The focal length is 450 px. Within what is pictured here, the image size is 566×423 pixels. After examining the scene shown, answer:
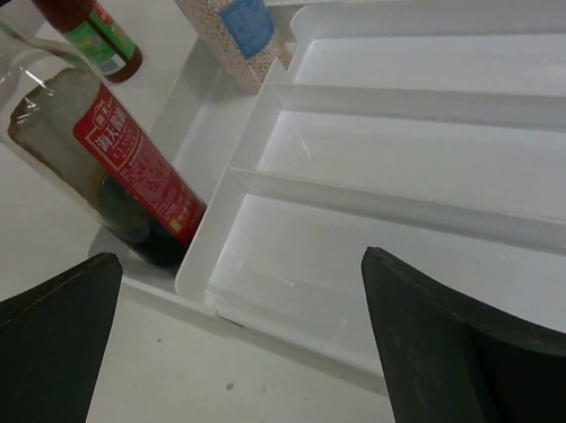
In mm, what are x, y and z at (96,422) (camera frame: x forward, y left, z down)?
(320, 138, 156)

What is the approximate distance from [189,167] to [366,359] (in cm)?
22.4

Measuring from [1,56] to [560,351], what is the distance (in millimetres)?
238

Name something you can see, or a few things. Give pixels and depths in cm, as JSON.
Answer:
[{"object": "red label", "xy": [140, 168], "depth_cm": 26.4}]

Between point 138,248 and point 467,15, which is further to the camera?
point 467,15

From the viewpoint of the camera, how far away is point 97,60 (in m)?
0.465

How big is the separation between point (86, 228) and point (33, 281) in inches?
2.86

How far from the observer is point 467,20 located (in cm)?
33.4

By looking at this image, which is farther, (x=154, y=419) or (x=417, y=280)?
(x=154, y=419)

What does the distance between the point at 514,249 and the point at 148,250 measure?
0.764 ft

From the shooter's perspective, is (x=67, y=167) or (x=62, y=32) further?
(x=62, y=32)

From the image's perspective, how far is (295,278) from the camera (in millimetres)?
310

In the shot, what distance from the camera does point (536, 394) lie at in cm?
6.0

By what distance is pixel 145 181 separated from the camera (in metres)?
0.269

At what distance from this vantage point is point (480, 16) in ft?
1.072

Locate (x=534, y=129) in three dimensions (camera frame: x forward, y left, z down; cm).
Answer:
(29.3, -16.2, -5.3)

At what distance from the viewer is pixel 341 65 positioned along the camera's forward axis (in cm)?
37.6

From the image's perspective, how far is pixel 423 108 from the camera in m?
0.322
